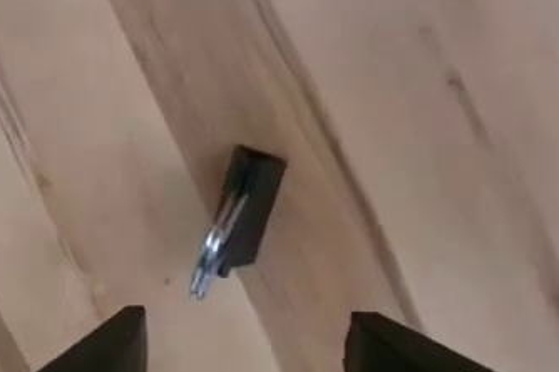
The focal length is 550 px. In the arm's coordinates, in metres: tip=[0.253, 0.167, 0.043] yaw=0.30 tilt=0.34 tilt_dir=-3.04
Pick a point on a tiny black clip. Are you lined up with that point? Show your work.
Tiny black clip: at (241, 206)
Going straight down, the gripper lands at: (297, 250)
Error right in the picture: about -0.015 m
Error up in the picture: about 0.014 m
Picture right, in the arm's axes = (cos(yaw), sin(yaw)) = (cos(0.30), sin(0.30)) = (0.955, 0.296)
Picture up, in the arm's axes = (-sin(yaw), cos(yaw)) = (-0.296, 0.955)
Move = error right * picture right + error up * picture up = -0.015 * (0.955, 0.296) + 0.014 * (-0.296, 0.955) = (-0.018, 0.009) m
Target = tip + move = (0.253, 0.167) + (-0.018, 0.009) = (0.235, 0.176) m
Distance to move = sqrt((-0.018)^2 + 0.009^2) = 0.02012 m
Lined up (within 0.02 m)? 0.02012 >= 0.02, so no
